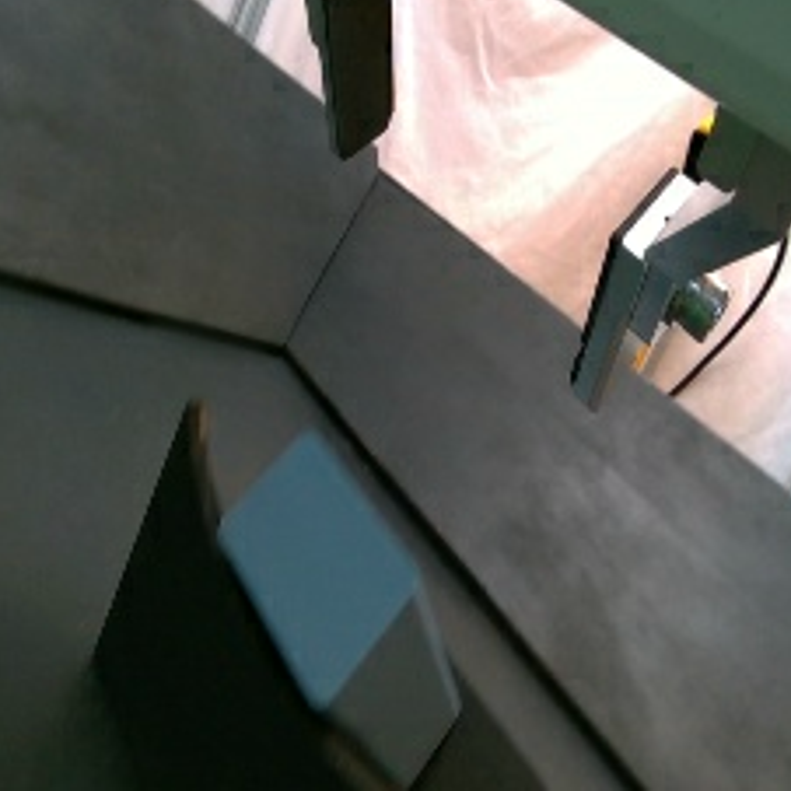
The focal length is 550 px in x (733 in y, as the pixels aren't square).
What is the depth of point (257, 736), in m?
0.136
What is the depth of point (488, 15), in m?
0.710
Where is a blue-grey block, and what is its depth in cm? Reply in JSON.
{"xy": [341, 600], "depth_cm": 13.2}
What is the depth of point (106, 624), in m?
0.177
